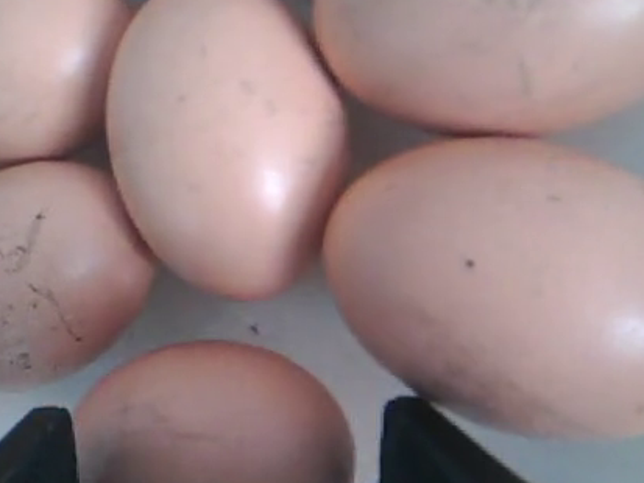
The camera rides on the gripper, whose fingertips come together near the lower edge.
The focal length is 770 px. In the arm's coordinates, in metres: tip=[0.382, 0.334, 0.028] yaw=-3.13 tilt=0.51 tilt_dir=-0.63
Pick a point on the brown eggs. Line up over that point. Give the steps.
Brown eggs: pixel (211, 471)
Spot straight below the gripper: (227, 460)
Error right in the image ≈ 0.001 m
Error up in the image ≈ 0.001 m
Image right, in the arm's axes = (cos(yaw), sin(yaw)) = (cos(-3.13), sin(-3.13)) = (-1.000, -0.012)
Image up, in the arm's axes = (-sin(yaw), cos(yaw)) = (0.012, -1.000)
Move = error right × image right + error up × image up = 0.001 × (-1.000, -0.012) + 0.001 × (0.012, -1.000) = (-0.001, -0.001) m
Target = tip + move = (0.382, 0.334) + (-0.001, -0.001) = (0.381, 0.333) m
Length of the move = √((-0.001)² + (-0.001)²) = 0.001 m
Lined up to begin with (within 0.02 m)? 0.001 < 0.02, so yes
